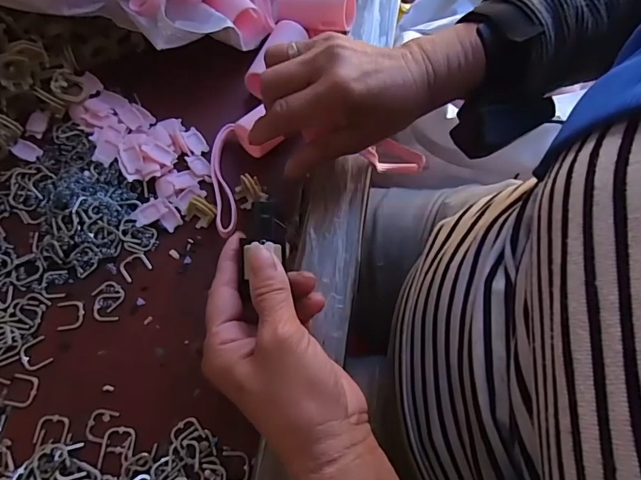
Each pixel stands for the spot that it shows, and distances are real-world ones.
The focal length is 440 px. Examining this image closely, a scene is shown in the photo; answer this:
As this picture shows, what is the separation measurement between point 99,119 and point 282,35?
0.162 meters

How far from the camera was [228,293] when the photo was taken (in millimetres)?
232

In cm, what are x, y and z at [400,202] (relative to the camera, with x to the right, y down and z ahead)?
(8.0, -3.8, 45.6)

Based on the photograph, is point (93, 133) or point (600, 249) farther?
point (93, 133)

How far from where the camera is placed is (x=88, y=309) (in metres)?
0.286

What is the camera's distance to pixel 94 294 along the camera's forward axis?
11.41 inches

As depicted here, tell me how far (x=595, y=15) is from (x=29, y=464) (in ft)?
1.435

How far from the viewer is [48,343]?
0.902 ft

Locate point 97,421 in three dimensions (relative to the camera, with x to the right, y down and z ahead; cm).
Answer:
(-13.9, 11.2, 26.4)

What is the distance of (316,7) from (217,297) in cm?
27.0

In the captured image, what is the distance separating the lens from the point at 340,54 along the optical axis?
0.255 metres

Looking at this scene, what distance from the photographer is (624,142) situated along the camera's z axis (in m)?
0.175

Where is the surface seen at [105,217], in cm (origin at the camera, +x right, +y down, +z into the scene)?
(-15.3, -1.6, 30.2)

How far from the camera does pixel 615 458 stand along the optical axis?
14.8 centimetres

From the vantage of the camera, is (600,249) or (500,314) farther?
(500,314)

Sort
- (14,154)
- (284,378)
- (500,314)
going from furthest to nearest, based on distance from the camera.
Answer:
1. (14,154)
2. (500,314)
3. (284,378)

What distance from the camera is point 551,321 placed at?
7.33 inches

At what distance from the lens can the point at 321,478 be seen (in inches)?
7.29

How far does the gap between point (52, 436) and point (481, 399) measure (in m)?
0.258

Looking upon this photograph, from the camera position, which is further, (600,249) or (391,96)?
(391,96)

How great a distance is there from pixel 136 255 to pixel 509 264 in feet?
0.817

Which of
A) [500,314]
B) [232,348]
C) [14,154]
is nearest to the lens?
[232,348]

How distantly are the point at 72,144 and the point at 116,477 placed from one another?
0.234m
